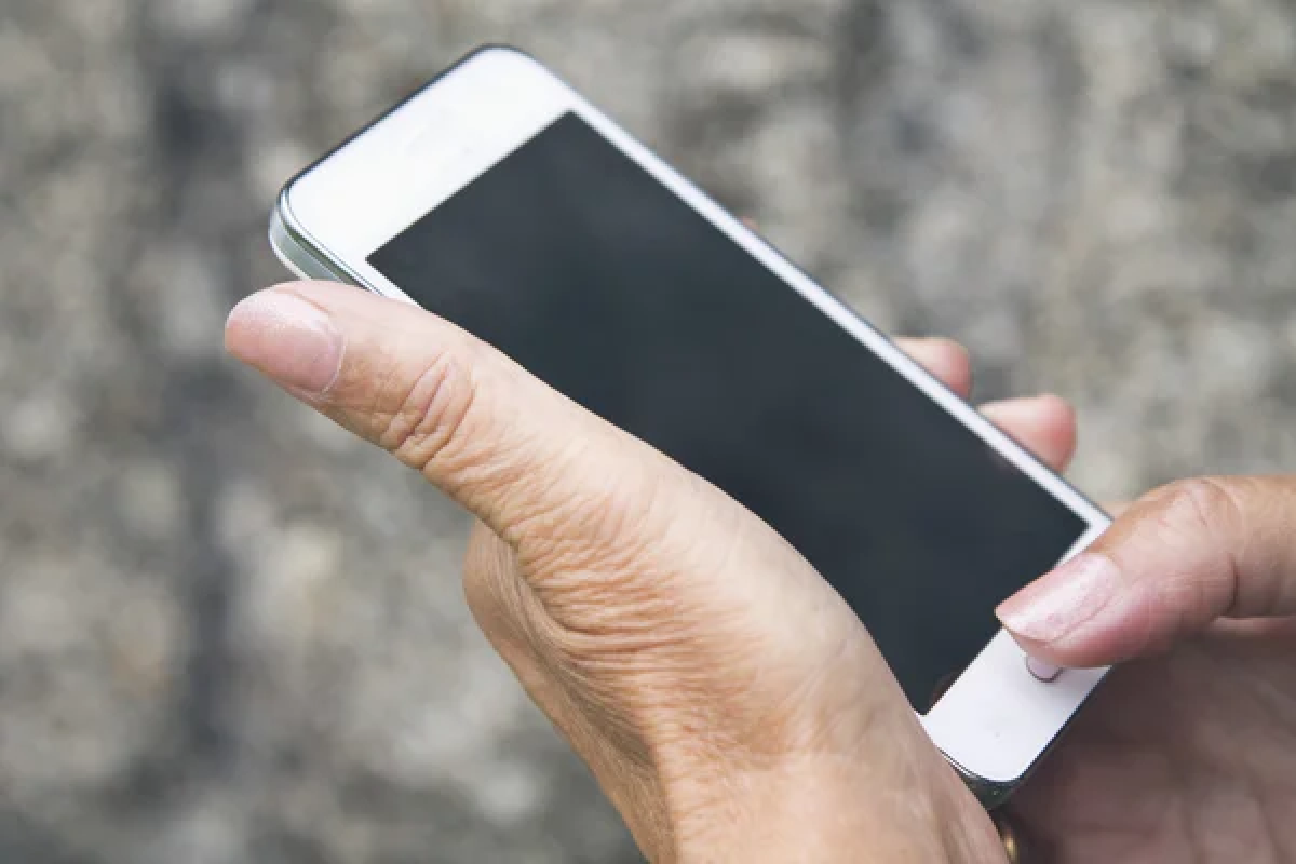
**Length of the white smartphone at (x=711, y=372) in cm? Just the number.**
11.8

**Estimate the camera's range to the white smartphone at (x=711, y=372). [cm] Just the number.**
26.7

